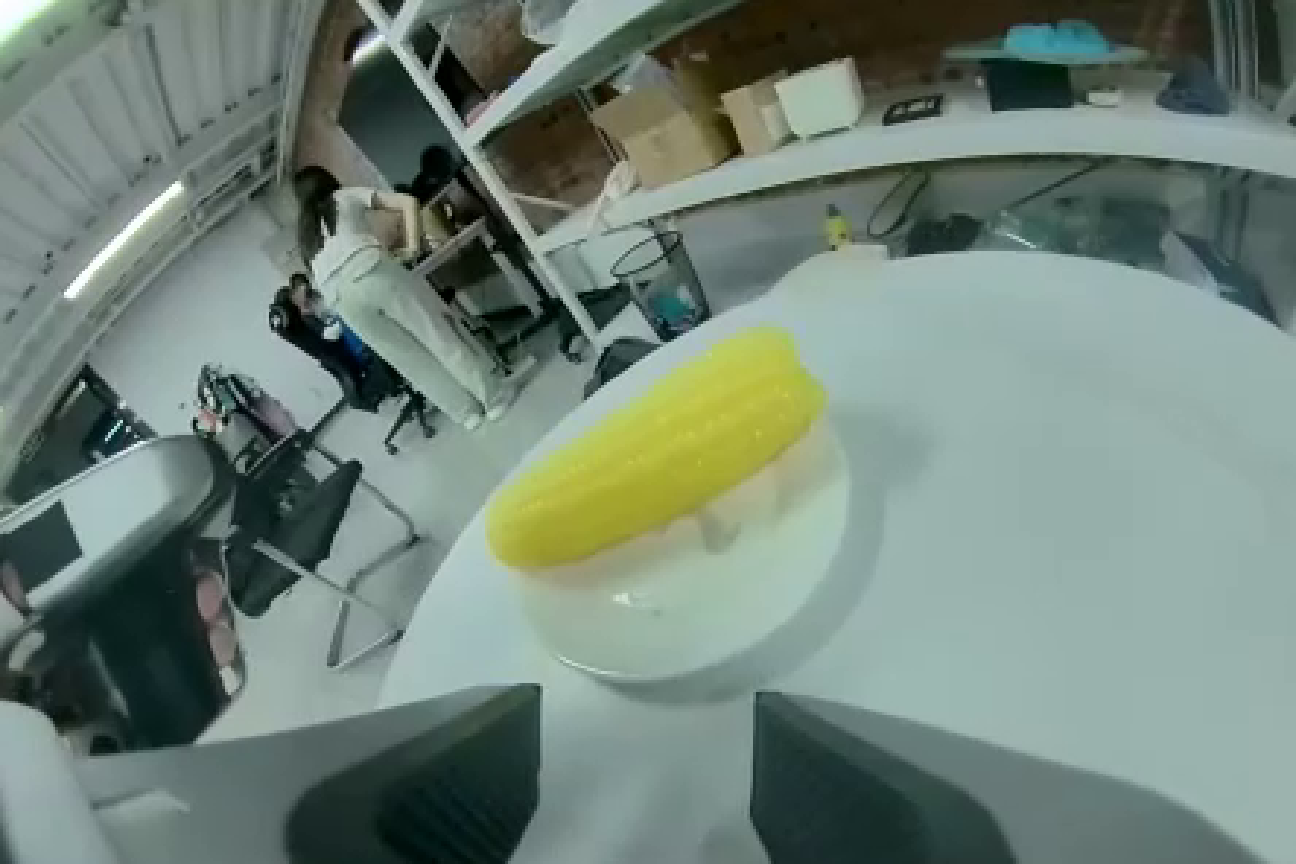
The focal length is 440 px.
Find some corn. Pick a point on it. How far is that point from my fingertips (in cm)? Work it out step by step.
Where the fingertips would meet: at (621, 686), depth ≈ 10.7 cm
Corn: at (661, 445), depth ≈ 15.0 cm
Forward = object depth - fingertip depth = 15.0 - 10.7 = 4.3 cm
Right of the fingertips ≈ 1.1 cm
Down from the fingertips ≈ -6.5 cm
Distance = √(forward² + right² + down²) = √(4.3² + 1.1² + (-6.5)²) = 7.9 cm
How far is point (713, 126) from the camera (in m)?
0.822
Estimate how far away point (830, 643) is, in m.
0.126
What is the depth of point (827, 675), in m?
0.120
